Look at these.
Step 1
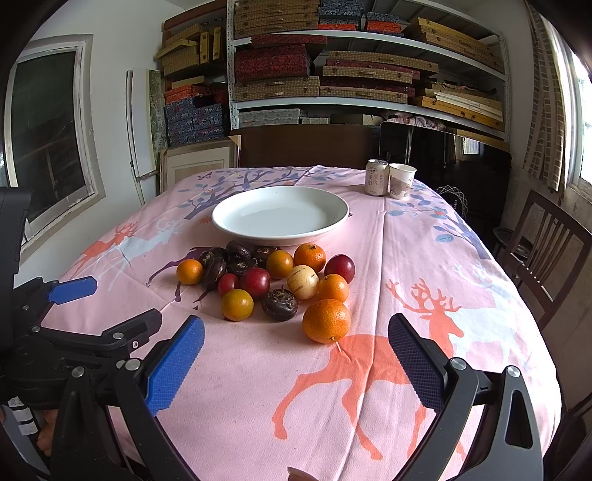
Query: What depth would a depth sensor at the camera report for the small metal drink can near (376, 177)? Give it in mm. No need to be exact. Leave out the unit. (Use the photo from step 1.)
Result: 534
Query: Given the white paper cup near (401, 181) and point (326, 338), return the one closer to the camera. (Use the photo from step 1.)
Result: point (326, 338)
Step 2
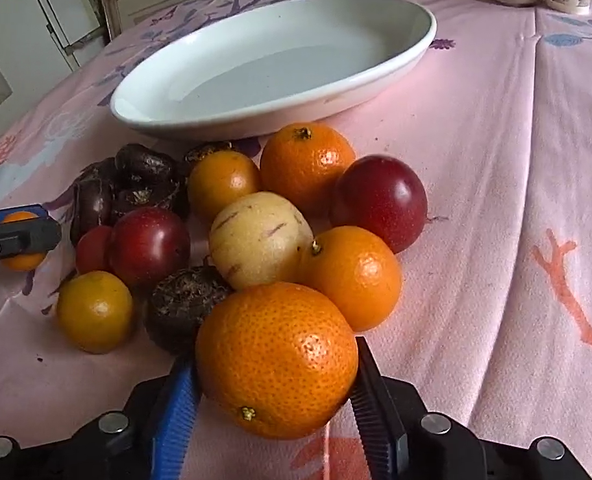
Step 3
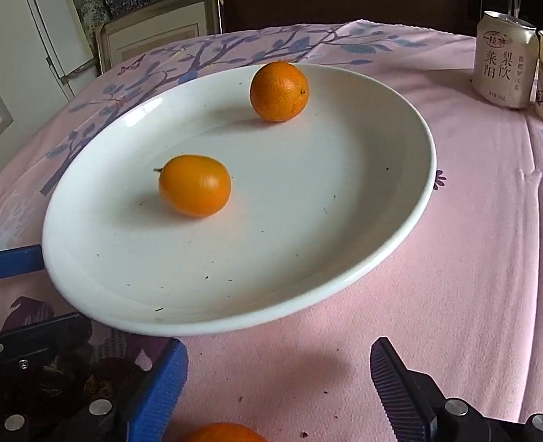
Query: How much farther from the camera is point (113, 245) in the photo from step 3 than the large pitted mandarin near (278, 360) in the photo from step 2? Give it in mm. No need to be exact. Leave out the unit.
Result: 96
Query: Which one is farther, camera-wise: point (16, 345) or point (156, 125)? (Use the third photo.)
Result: point (156, 125)
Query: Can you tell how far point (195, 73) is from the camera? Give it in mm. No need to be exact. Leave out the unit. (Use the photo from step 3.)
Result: 396
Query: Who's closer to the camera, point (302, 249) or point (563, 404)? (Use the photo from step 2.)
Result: point (563, 404)
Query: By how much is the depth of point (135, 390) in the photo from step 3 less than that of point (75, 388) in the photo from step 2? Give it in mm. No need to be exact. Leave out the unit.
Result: 71
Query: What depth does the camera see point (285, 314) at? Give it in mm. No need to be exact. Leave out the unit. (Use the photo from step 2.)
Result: 97
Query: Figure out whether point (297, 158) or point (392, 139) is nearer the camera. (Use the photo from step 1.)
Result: point (392, 139)
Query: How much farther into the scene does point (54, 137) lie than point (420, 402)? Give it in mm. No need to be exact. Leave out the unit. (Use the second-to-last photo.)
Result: 287
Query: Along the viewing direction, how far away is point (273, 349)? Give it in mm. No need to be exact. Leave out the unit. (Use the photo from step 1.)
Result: 211
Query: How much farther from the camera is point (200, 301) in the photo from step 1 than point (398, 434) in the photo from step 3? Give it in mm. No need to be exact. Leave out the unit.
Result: 196
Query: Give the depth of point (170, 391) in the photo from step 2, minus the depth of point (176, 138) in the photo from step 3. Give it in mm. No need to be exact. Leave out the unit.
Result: -175
